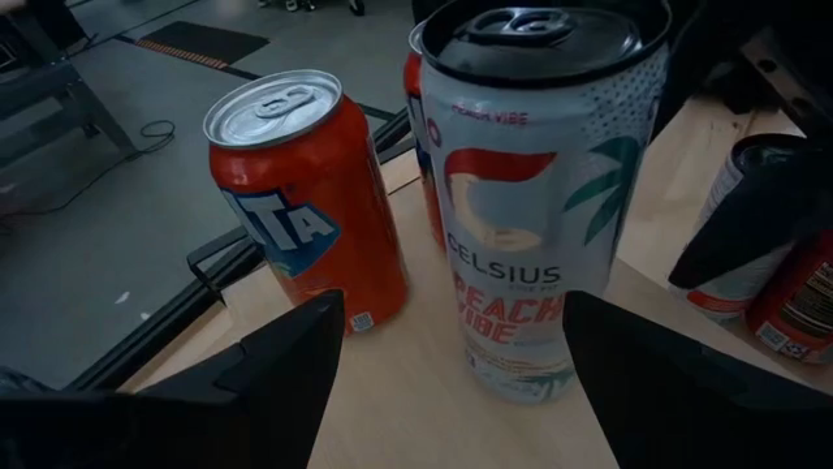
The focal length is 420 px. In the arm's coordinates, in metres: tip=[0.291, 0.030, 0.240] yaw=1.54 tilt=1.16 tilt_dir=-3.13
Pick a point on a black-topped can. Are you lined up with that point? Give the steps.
Black-topped can: pixel (544, 69)
Spot straight below the gripper: (469, 459)
Error right in the picture ≈ 0.022 m
Error up in the picture ≈ 0.023 m
Picture right, in the arm's axes = (cos(yaw), sin(yaw)) = (cos(1.54), sin(1.54)) = (0.031, 1.000)
Picture up, in the arm's axes = (-sin(yaw), cos(yaw)) = (-1.000, 0.031)
Move = error right · picture right + error up · picture up = 0.022 · (0.031, 1.000) + 0.023 · (-1.000, 0.031) = (-0.022, 0.023) m
Goal = tip + move = (0.291, 0.030) + (-0.022, 0.023) = (0.269, 0.053) m
Length of the move = √((-0.022)² + 0.023²) = 0.032 m
Lined up (within 0.02 m)? 0.032 ≥ 0.02, so no
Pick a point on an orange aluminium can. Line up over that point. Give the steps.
Orange aluminium can: pixel (293, 155)
Spot straight below the gripper: (469, 459)
Error right in the picture ≈ -0.054 m
Error up in the picture ≈ 0.062 m
Picture right, in the arm's axes = (cos(yaw), sin(yaw)) = (cos(1.54), sin(1.54)) = (0.031, 1.000)
Picture up, in the arm's axes = (-sin(yaw), cos(yaw)) = (-1.000, 0.031)
Move = error right · picture right + error up · picture up = -0.054 · (0.031, 1.000) + 0.062 · (-1.000, 0.031) = (-0.064, -0.052) m
Goal = tip + move = (0.291, 0.030) + (-0.064, -0.052) = (0.227, -0.022) m
Length of the move = √((-0.064)² + (-0.052)²) = 0.082 m
Lined up before the move (within 0.02 m)? 0.082 ≥ 0.02, so no
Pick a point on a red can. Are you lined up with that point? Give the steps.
Red can: pixel (790, 312)
Spot straight below the gripper: (469, 459)
Error right in the picture ≈ 0.234 m
Error up in the picture ≈ 0.111 m
Picture right, in the arm's axes = (cos(yaw), sin(yaw)) = (cos(1.54), sin(1.54)) = (0.031, 1.000)
Picture up, in the arm's axes = (-sin(yaw), cos(yaw)) = (-1.000, 0.031)
Move = error right · picture right + error up · picture up = 0.234 · (0.031, 1.000) + 0.111 · (-1.000, 0.031) = (-0.104, 0.237) m
Goal = tip + move = (0.291, 0.030) + (-0.104, 0.237) = (0.187, 0.267) m
Length of the move = √((-0.104)² + 0.237²) = 0.259 m
Lined up (within 0.02 m)? 0.259 ≥ 0.02, so no
